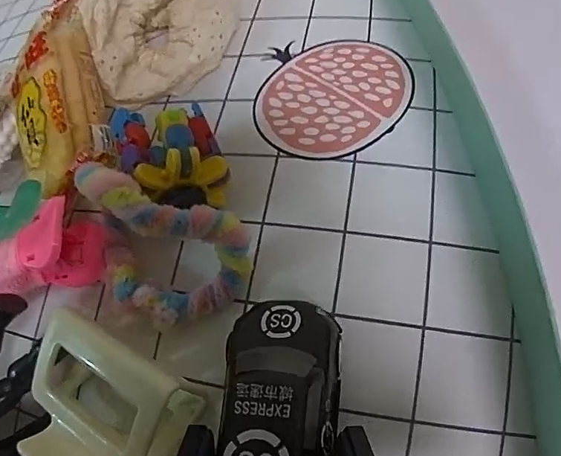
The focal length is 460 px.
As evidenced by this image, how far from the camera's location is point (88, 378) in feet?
0.405

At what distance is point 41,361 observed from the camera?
4.77 inches

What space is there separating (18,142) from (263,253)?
132 mm

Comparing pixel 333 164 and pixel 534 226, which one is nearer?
pixel 534 226

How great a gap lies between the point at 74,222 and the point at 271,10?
144 millimetres

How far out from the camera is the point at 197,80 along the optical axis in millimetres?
200

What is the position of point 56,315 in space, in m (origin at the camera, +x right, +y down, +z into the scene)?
(-0.068, 0.024, 0.124)

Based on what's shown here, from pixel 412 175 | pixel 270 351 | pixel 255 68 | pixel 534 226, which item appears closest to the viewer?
pixel 270 351

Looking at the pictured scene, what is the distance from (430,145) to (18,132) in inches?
6.68

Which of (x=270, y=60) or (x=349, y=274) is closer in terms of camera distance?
(x=349, y=274)

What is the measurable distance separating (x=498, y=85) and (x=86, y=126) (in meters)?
0.163

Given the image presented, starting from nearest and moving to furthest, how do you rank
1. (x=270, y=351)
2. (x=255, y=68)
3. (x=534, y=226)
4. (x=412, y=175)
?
(x=270, y=351) → (x=534, y=226) → (x=412, y=175) → (x=255, y=68)

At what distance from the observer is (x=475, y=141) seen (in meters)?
0.146

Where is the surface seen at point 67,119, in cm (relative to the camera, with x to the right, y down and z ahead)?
(-8.0, -4.5, 15.9)

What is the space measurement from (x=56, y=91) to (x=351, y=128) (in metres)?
0.115

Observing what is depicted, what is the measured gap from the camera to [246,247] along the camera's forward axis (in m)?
0.145

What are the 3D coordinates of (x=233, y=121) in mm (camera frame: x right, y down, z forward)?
(-19, -45, 187)

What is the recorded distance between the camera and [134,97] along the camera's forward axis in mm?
190

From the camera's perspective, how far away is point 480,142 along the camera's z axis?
13.9 cm

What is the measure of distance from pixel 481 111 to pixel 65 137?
14.4 centimetres

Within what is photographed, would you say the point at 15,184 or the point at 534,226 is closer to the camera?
the point at 534,226

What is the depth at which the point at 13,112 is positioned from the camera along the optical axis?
18.7 cm

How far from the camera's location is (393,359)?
5.18 inches
